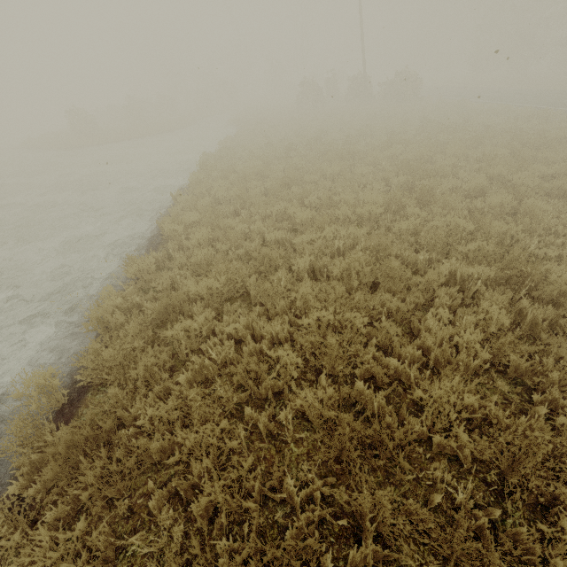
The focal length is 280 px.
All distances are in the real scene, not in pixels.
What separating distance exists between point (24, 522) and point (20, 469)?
2.00ft

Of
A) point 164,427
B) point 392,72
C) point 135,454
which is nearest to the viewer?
point 135,454

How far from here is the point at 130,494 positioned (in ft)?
9.70

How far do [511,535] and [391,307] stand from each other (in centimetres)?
270

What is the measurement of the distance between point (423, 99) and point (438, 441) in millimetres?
30436

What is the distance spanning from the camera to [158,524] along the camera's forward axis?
2736 millimetres

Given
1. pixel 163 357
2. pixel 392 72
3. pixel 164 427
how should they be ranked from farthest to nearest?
pixel 392 72
pixel 163 357
pixel 164 427

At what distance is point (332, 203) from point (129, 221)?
6.83 m

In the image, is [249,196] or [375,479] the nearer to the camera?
[375,479]

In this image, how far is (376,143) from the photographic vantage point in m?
12.7

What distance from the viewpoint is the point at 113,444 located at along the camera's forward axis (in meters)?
3.31

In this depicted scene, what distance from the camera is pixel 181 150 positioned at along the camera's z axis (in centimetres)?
2016

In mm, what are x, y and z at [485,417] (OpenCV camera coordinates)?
(2318, 1537, 3246)

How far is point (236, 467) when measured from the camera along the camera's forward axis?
307cm

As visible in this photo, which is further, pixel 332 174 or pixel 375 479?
pixel 332 174

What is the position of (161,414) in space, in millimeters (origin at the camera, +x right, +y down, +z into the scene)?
(-1396, 1497, 3248)

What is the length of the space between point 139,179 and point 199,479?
1489 centimetres

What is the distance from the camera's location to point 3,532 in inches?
95.0

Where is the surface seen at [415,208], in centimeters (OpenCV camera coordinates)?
(309, -175, 662)

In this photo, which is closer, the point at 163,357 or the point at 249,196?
the point at 163,357

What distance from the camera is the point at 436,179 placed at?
8.62m
